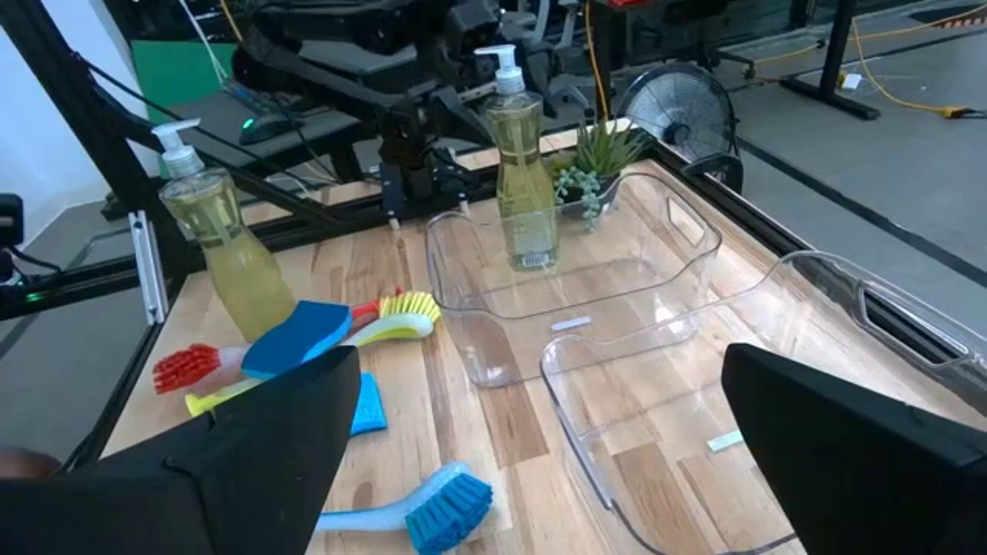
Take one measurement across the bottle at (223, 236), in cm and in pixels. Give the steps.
Real span ≈ 21.5 cm
Endpoints: (160, 125), (274, 326)
Span in the image = √((274 − 160)² + (326 − 125)²) = 231 px
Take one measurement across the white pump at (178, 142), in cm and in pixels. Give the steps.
Real span ≈ 4.6 cm
Endpoints: (176, 123), (183, 176)
Span in the image = √((183 − 176)² + (176 − 123)²) = 53 px
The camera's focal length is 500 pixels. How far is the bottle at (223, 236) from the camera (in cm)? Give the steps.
Depth = focal length × real span / span in the image = 500 × 21.5 / 231 = 46.5 cm
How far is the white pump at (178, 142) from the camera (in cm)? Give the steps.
Depth = focal length × real span / span in the image = 500 × 4.6 / 53 = 43.4 cm
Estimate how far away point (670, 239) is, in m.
0.61
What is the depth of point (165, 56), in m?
2.84
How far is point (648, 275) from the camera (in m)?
0.56
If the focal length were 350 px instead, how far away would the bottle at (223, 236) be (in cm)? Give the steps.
Depth = focal length × real span / span in the image = 350 × 21.5 / 231 = 32.6 cm
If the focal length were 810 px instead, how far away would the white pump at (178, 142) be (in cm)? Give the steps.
Depth = focal length × real span / span in the image = 810 × 4.6 / 53 = 70.3 cm
